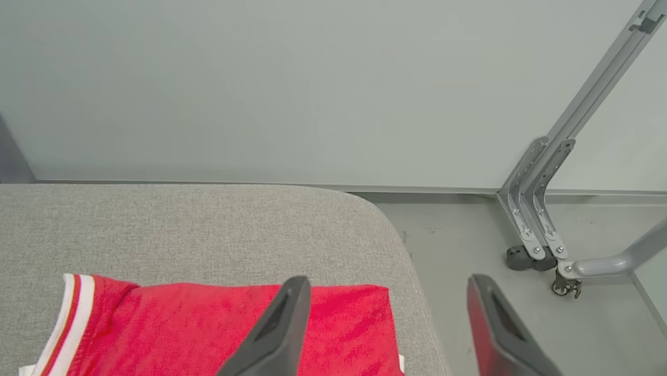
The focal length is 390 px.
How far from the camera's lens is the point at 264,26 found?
22.79 inches

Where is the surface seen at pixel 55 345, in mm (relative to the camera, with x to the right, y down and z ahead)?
(-152, 86, 216)

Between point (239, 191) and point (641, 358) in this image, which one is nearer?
point (239, 191)

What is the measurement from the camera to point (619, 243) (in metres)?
0.967

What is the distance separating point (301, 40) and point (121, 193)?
345 millimetres

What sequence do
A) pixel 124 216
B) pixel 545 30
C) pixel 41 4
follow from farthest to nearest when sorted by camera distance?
1. pixel 545 30
2. pixel 41 4
3. pixel 124 216

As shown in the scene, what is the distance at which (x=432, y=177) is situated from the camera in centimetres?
85.3

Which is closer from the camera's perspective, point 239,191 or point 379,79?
point 239,191

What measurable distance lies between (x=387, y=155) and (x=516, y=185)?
14.27 inches

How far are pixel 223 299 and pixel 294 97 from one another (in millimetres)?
462

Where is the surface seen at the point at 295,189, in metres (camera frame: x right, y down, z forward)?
(-0.039, 0.003, 0.416)

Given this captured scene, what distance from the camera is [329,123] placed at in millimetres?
710

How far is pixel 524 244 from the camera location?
83.9 centimetres

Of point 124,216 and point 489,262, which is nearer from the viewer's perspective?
point 124,216

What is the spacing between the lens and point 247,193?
0.392 meters

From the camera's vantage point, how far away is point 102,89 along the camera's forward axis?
60.9 centimetres

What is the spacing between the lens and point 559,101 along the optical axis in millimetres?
750

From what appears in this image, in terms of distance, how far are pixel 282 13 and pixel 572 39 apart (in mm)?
476

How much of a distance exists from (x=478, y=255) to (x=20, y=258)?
800mm

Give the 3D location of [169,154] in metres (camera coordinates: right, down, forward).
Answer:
(-0.272, -0.052, 0.707)

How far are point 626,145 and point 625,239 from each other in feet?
0.932

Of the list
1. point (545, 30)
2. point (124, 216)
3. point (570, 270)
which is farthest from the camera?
point (570, 270)

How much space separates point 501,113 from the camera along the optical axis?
0.751 meters
